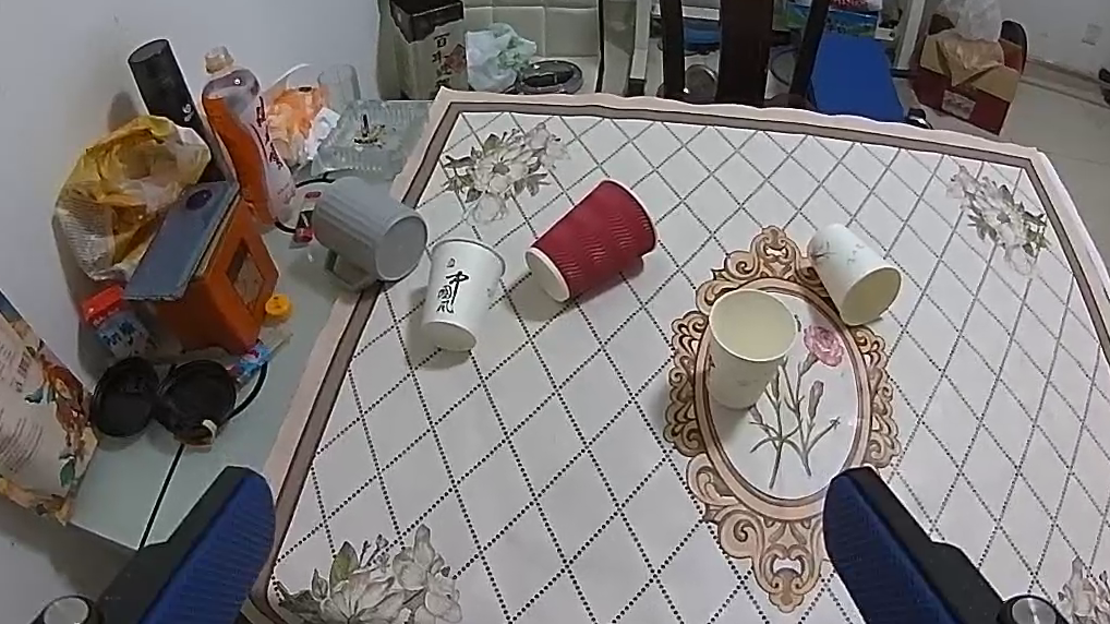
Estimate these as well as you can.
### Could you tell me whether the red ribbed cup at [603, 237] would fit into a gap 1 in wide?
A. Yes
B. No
B

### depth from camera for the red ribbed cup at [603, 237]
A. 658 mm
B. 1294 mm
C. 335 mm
A

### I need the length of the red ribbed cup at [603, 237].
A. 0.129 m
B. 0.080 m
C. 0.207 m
A

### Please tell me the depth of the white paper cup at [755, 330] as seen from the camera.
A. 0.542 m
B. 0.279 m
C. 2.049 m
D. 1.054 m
A

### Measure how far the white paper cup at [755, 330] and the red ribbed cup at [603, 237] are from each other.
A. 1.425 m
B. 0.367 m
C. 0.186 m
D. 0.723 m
C

